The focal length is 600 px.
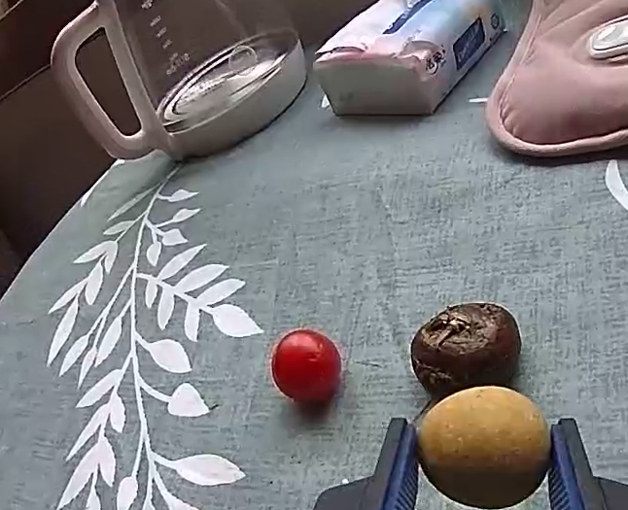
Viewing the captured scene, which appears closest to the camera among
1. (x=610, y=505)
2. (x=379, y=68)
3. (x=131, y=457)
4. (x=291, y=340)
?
(x=610, y=505)

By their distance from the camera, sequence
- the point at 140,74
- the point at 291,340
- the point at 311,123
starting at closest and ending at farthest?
the point at 291,340
the point at 311,123
the point at 140,74

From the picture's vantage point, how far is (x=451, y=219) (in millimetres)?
287

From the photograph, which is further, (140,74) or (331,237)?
(140,74)

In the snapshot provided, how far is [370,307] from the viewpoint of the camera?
27.2cm

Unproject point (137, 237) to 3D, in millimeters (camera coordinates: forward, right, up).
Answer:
(431, -132, 14)

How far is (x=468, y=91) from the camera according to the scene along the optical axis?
0.383m

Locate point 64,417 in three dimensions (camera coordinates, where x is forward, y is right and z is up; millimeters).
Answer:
(324, -152, -90)

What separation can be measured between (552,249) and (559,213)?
0.90 inches

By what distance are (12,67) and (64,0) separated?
179 millimetres

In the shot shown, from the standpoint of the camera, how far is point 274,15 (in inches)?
19.19

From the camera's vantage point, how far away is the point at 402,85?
0.375 meters

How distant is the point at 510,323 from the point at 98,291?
0.295m

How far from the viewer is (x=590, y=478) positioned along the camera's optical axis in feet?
0.292

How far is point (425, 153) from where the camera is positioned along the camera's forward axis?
335 millimetres

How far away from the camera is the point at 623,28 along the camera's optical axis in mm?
288

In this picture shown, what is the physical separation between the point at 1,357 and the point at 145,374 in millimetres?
172

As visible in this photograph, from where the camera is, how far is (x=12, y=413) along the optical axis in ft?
1.157

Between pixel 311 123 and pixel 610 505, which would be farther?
pixel 311 123

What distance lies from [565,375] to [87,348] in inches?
11.35

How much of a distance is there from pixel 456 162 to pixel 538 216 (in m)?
0.069

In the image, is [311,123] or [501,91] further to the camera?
[311,123]

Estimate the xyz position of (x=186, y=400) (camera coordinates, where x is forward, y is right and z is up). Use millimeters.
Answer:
(283, -65, -69)
